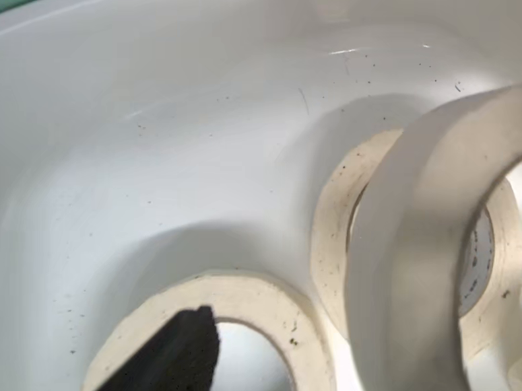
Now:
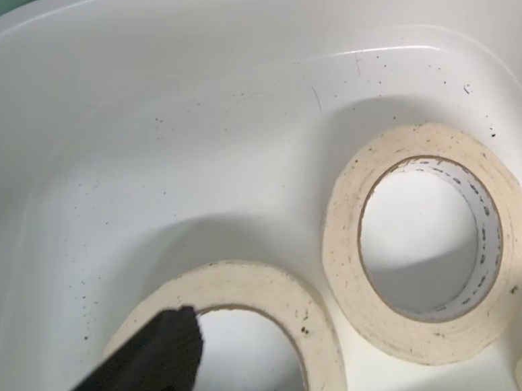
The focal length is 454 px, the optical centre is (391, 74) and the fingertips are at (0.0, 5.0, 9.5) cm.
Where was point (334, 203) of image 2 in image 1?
[322, 211]
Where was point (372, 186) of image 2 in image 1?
[360, 191]
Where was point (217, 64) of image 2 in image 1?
[188, 75]
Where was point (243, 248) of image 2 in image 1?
[233, 256]
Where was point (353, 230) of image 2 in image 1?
[341, 238]
